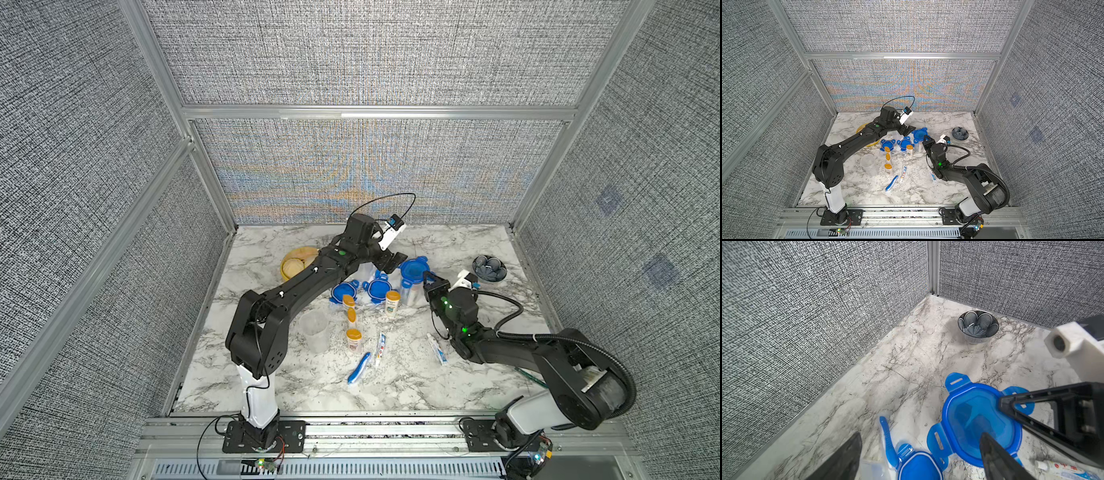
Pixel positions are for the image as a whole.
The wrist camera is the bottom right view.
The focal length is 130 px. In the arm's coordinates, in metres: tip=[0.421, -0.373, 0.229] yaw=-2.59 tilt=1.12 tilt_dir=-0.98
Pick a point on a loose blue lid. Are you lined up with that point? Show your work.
Loose blue lid: at (918, 467)
Where the gripper would land, going straight down: (925, 459)
Offset right in the picture ~ -0.013 m
Offset up in the picture ~ -0.010 m
Picture right, in the arm's axes = (cos(yaw), sin(yaw)) = (cos(-2.59), sin(-2.59)) = (-0.852, -0.524)
Picture up, in the arm's axes = (-sin(yaw), cos(yaw)) = (0.524, -0.852)
Move = offset right * picture right + offset up * picture up = -0.013 * (-0.852, -0.524) + (-0.010) * (0.524, -0.852) = (0.006, 0.015) m
Goal = tip + move = (0.421, -0.373) + (0.006, 0.015) = (0.427, -0.358) m
Distance to move = sqrt(0.006**2 + 0.015**2) = 0.016 m
Lined up (within 0.02 m)? 0.016 < 0.02, so yes
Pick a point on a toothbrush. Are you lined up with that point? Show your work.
Toothbrush: at (887, 440)
Where the gripper would land, going straight down: (925, 459)
Offset right in the picture ~ -0.079 m
Offset up in the picture ~ 0.032 m
Picture right, in the arm's axes = (cos(yaw), sin(yaw)) = (cos(-2.59), sin(-2.59)) = (-0.852, -0.524)
Picture up, in the arm's axes = (-sin(yaw), cos(yaw)) = (0.524, -0.852)
Move = offset right * picture right + offset up * picture up = -0.079 * (-0.852, -0.524) + 0.032 * (0.524, -0.852) = (0.084, 0.014) m
Goal = tip + move = (0.421, -0.373) + (0.084, 0.014) = (0.505, -0.359) m
Distance to move = sqrt(0.084**2 + 0.014**2) = 0.085 m
Lined up (within 0.02 m)? 0.085 >= 0.02, so no
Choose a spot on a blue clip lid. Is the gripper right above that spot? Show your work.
Blue clip lid: at (980, 423)
Where the gripper would land, going straight down: (925, 459)
Offset right in the picture ~ 0.068 m
Offset up in the picture ~ 0.024 m
Picture right, in the arm's axes = (cos(yaw), sin(yaw)) = (cos(-2.59), sin(-2.59)) = (-0.852, -0.524)
Picture up, in the arm's axes = (-sin(yaw), cos(yaw)) = (0.524, -0.852)
Move = offset right * picture right + offset up * picture up = 0.068 * (-0.852, -0.524) + 0.024 * (0.524, -0.852) = (-0.045, -0.056) m
Goal = tip + move = (0.421, -0.373) + (-0.045, -0.056) = (0.376, -0.429) m
Distance to move = sqrt((-0.045)**2 + (-0.056)**2) = 0.072 m
Lined up (within 0.02 m)? 0.072 >= 0.02, so no
